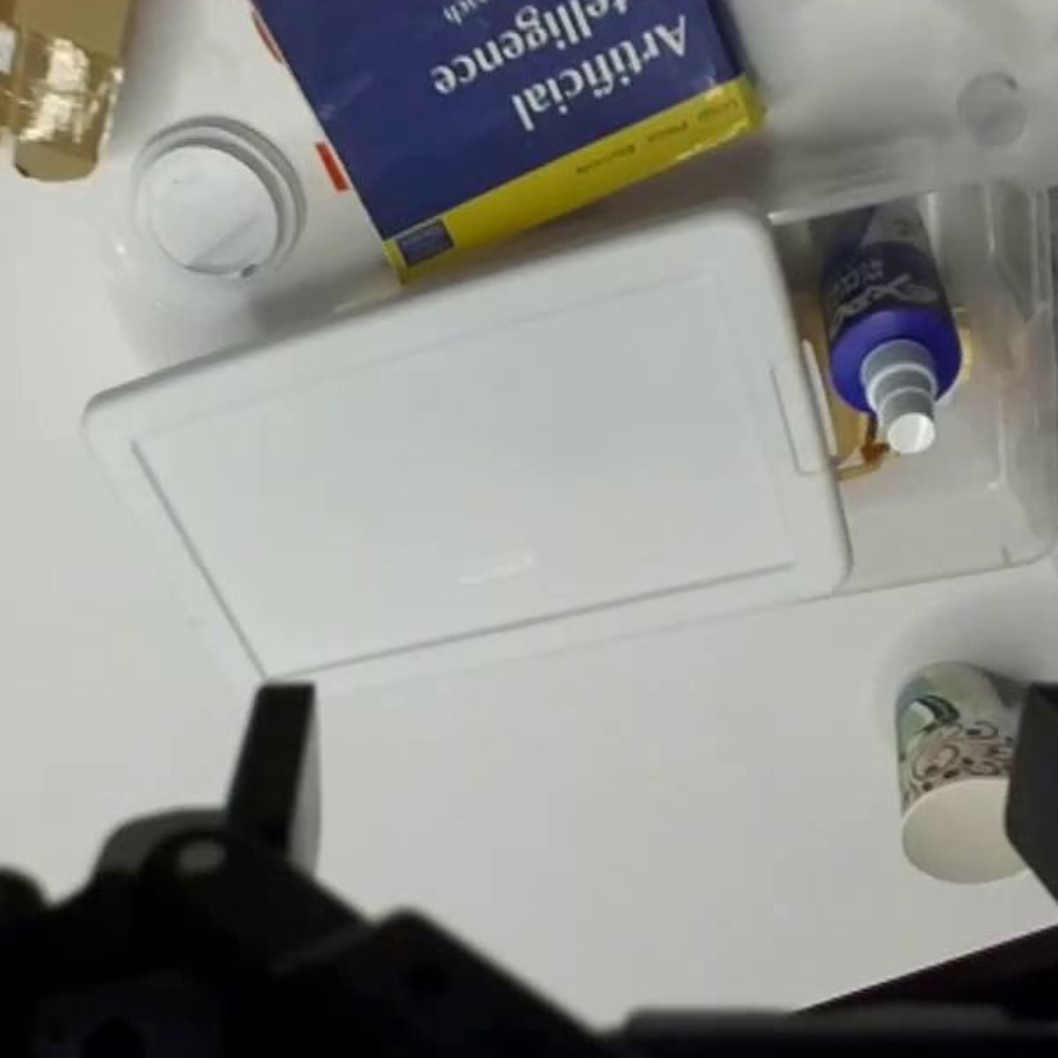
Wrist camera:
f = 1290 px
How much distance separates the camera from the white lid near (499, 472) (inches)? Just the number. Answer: 23.5
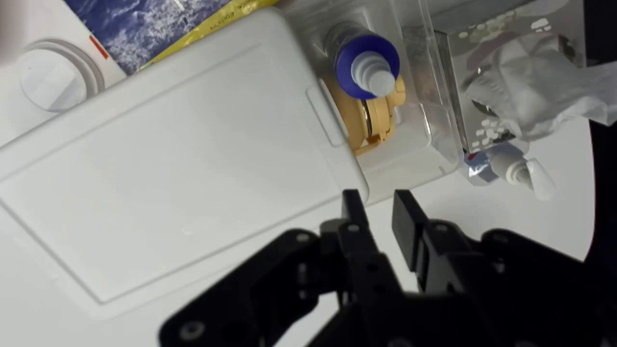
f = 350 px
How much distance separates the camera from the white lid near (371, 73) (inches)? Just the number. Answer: 9.6
